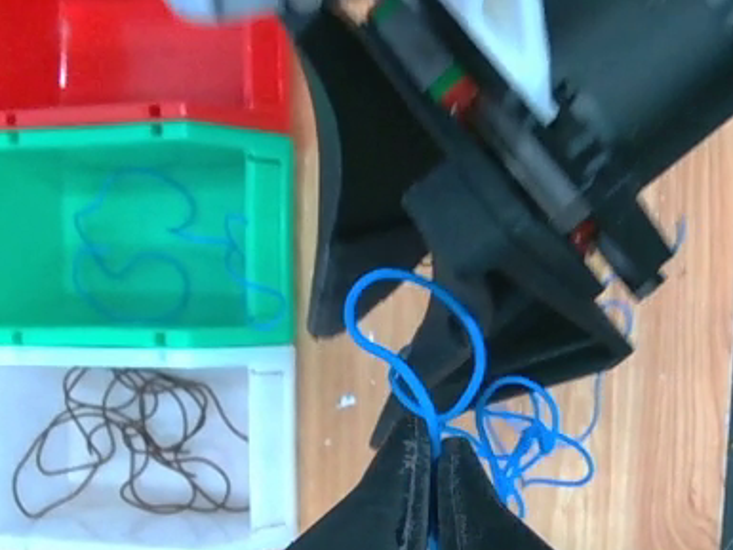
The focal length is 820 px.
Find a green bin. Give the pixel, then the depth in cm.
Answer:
(25, 259), 52.2 cm

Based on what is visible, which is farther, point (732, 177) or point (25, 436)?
point (25, 436)

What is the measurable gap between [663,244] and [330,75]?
8.8cm

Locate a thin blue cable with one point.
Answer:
(417, 387)

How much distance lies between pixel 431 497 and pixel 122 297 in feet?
1.532

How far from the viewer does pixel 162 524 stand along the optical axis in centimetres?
50.0

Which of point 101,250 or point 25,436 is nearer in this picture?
point 25,436

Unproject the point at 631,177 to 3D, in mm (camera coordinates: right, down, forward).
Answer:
(58, -21, 176)

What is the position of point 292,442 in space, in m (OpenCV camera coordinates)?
(-0.043, 0.099, 0.486)

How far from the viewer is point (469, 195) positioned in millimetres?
156

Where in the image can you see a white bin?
(271, 450)

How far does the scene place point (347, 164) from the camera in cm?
20.8

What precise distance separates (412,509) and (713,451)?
40.0 centimetres

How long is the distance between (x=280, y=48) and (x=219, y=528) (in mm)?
283

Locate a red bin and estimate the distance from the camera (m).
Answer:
(90,31), 0.559 m

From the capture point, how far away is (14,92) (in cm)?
52.2

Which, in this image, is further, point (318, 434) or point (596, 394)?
point (318, 434)

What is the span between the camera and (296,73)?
51.8 centimetres

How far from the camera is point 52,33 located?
1.825 ft

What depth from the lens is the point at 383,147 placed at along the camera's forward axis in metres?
0.210

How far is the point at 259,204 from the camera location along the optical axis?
479 mm
